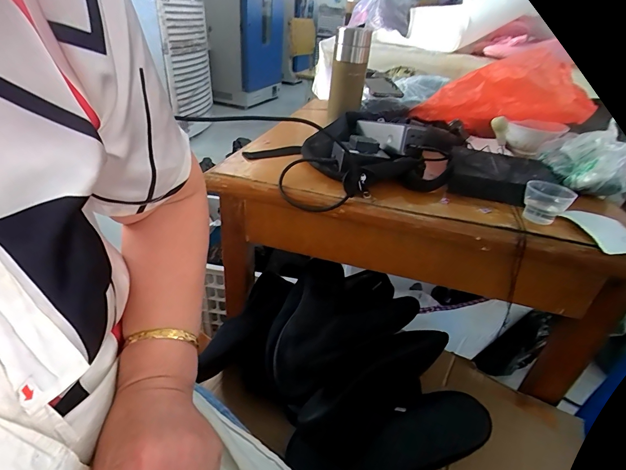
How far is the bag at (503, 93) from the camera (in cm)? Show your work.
Edges: (409, 114), (581, 88)
Real size: about 34.2 cm
Apparent size = sqrt((581 - 409)^2 + (114 - 88)^2) = 174 px
Focal length: about 350 px
Depth = focal length * real size / apparent size = 350 * 34.2 / 174 = 68.8 cm
